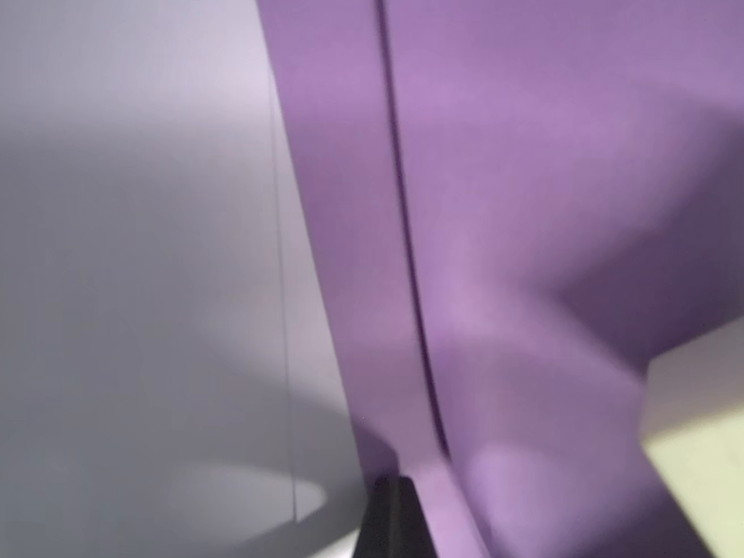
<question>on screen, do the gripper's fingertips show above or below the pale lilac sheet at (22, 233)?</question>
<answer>Below.</answer>
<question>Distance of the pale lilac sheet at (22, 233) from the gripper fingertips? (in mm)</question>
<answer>Roughly 89 mm.</answer>
